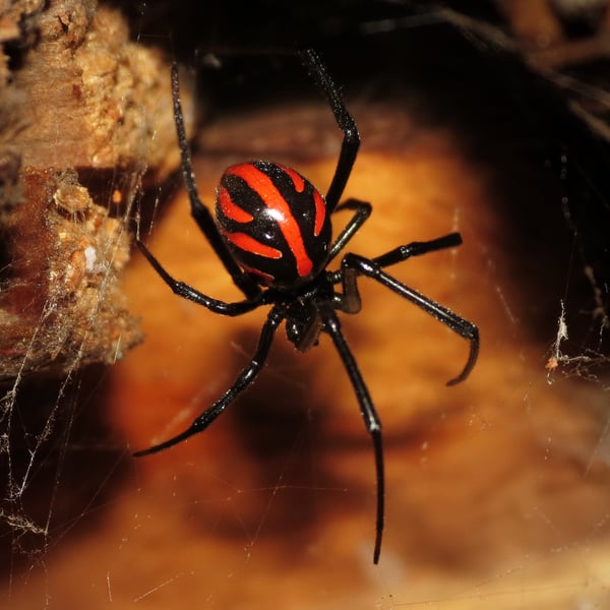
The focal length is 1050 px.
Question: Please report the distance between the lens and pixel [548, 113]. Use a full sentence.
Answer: The camera sees pixel [548, 113] at a depth of 8.9 cm.

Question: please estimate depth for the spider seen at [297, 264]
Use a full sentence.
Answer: The distance from the camera to the spider seen at [297, 264] is 7.8 cm.

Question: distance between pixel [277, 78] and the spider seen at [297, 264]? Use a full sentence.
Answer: Between pixel [277, 78] and the spider seen at [297, 264], the distance is 2.3 cm.

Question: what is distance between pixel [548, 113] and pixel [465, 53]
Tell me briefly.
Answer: Straight-line distance, pixel [548, 113] to pixel [465, 53]: 0.9 cm.

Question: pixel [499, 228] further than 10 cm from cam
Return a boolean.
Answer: False

